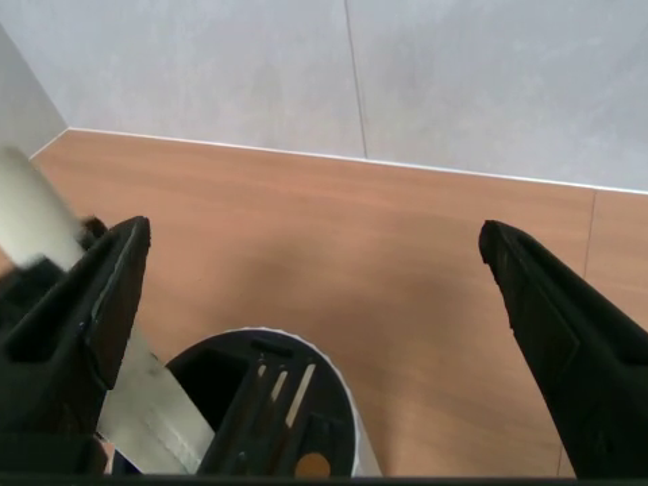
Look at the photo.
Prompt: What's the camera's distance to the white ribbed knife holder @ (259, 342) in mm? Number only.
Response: 288

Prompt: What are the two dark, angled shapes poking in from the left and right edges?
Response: The gripper's fingers.

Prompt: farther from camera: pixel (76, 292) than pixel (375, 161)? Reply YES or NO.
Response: NO

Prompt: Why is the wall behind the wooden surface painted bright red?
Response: It isn't red; it's light grey.

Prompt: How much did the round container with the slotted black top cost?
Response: I can't tell its price from a photo.

